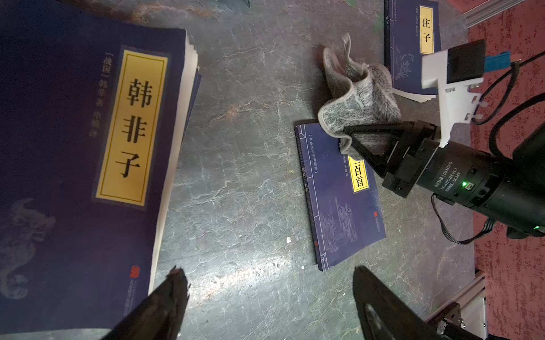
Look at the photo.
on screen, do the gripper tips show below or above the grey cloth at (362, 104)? Below.
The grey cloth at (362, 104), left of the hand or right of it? Right.
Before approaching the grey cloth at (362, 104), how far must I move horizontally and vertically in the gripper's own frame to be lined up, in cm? 11.5 cm right, 4.7 cm up.
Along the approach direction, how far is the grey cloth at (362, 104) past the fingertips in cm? Roughly 18.6 cm.
